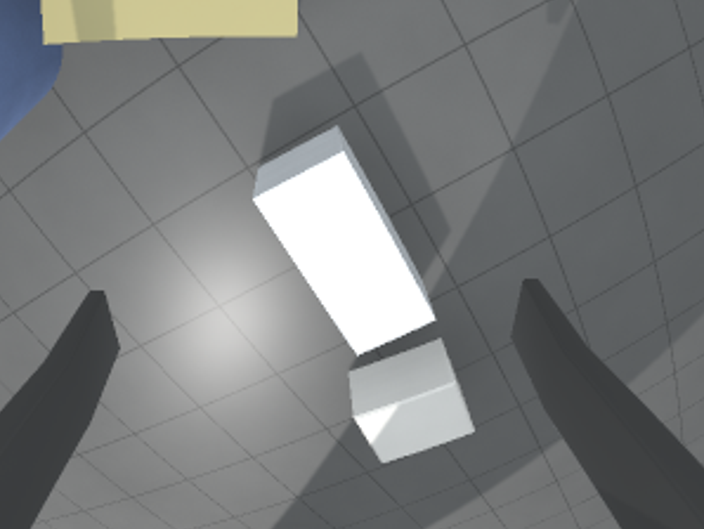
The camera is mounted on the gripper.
Give the depth of the block seen at [343, 242] relative to the camera. Use centimeters. Use a full sentence. From the lens, the block seen at [343, 242] is about 18.2 cm away.
From the camera's point of view, which is nearer: the spot at pixel [244, 376] or the spot at pixel [183, 157]? Use a full sentence. Of the spot at pixel [244, 376] and the spot at pixel [183, 157], the camera is closer to the spot at pixel [183, 157].
Camera-to-spot at pixel [509, 478] range (centimeters)? Use a full sentence. From where the picture was taken, the spot at pixel [509, 478] is about 30.9 cm away.
What's the z-distance of the spot at pixel [624, 312] from the camera (centimeters)? Use a full sentence. The spot at pixel [624, 312] lies at roughly 24.9 cm from the camera.
